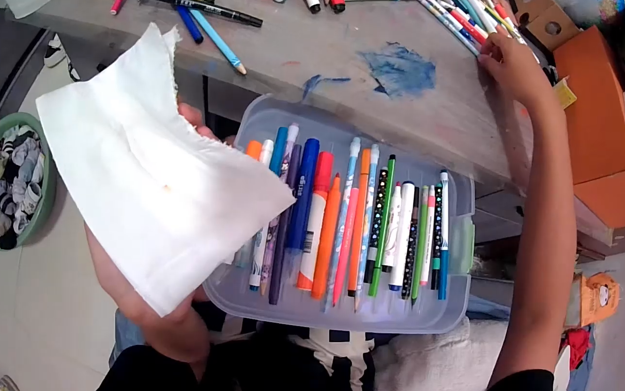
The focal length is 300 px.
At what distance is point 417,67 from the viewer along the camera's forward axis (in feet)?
1.01

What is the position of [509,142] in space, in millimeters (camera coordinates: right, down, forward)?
(274, -69, 344)

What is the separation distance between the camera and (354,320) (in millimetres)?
282

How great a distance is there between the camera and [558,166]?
0.25 m

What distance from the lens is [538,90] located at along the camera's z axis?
0.830 feet

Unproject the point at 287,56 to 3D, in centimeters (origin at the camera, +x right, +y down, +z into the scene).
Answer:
(-2.7, -13.1, 26.1)

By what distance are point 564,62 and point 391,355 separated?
718 mm

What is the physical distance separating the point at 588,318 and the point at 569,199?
998 mm

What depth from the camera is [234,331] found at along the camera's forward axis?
444 millimetres

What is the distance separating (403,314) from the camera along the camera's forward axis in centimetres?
29.7

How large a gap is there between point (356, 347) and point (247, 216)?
1.288ft

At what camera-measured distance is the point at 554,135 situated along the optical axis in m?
0.25

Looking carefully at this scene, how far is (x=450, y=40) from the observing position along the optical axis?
1.122 feet

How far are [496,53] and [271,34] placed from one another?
326 mm

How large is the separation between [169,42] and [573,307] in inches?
52.32

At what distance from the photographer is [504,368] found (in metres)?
0.24

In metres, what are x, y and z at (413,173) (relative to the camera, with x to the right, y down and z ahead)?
(0.123, -0.026, 0.348)
